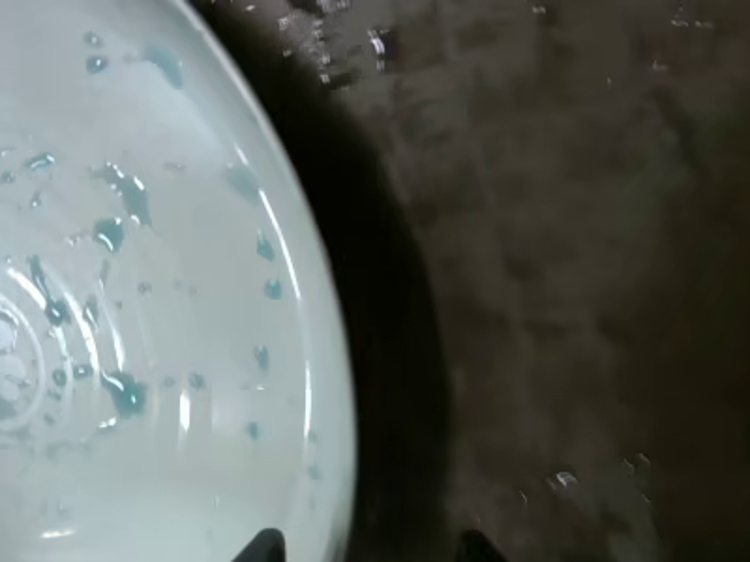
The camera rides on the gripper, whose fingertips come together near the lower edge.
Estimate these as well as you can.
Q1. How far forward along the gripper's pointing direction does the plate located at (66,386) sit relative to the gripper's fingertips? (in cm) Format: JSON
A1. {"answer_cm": 3.9}

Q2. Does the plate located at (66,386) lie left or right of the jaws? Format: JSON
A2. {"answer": "left"}

